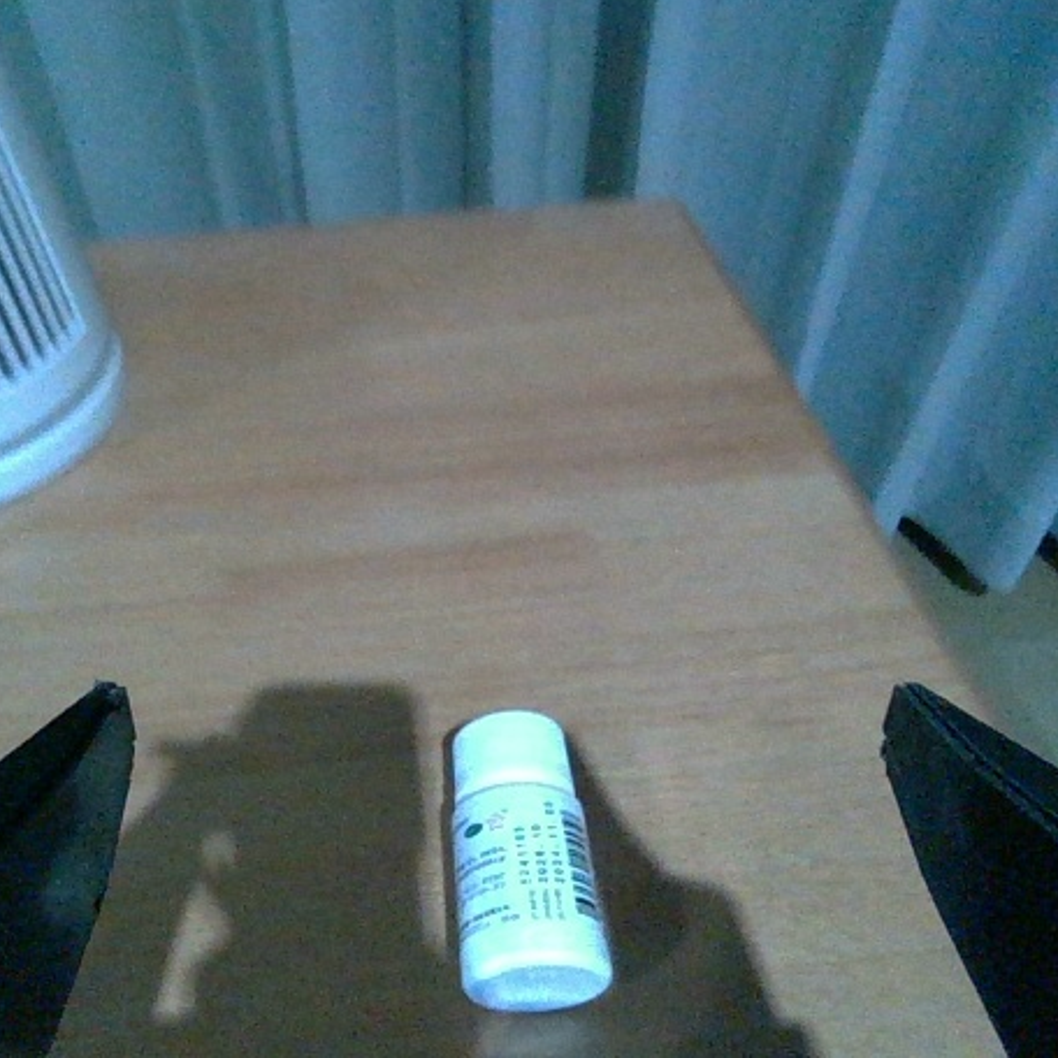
How far should the jaws open to grab the bottle?
Options: 2.8 cm | 1.7 cm | 1.0 cm | 4.7 cm
Answer: 2.8 cm
Please, the length of the bottle?
Options: 6.0 cm | 11.9 cm | 3.0 cm | 23.6 cm
Answer: 6.0 cm
